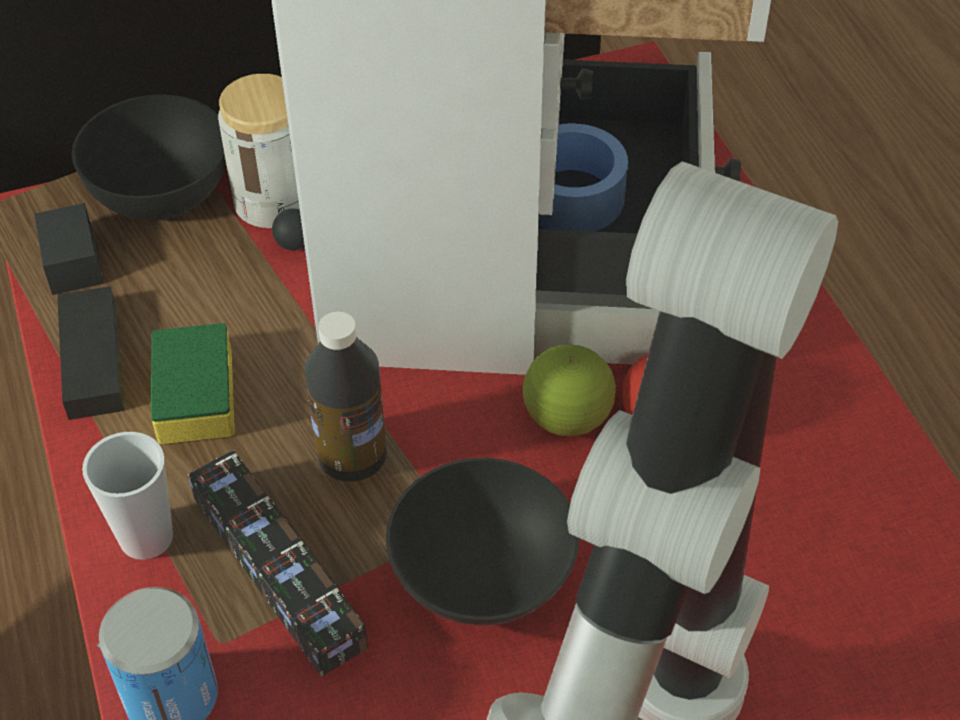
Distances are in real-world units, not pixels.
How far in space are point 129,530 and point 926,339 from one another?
1.753 meters

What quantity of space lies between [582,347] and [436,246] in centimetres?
16.4

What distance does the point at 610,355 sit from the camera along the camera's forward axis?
1.408 meters

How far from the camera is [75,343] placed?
1.411m

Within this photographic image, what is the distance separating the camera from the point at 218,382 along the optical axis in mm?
1363

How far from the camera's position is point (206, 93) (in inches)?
70.63

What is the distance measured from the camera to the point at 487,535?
129.6cm

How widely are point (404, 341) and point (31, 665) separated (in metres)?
1.118

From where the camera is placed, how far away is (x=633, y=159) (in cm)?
145.6

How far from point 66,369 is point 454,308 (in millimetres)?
366

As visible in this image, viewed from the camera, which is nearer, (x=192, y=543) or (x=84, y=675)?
(x=192, y=543)

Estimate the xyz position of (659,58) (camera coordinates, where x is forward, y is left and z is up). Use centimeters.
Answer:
(172.3, -20.6, 34.6)

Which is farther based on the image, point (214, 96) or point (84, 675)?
point (84, 675)

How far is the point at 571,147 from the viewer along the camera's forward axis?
56.07 inches

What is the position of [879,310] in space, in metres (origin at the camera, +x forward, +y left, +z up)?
(2.667, -0.710, 0.088)

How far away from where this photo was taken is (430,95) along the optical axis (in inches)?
46.02
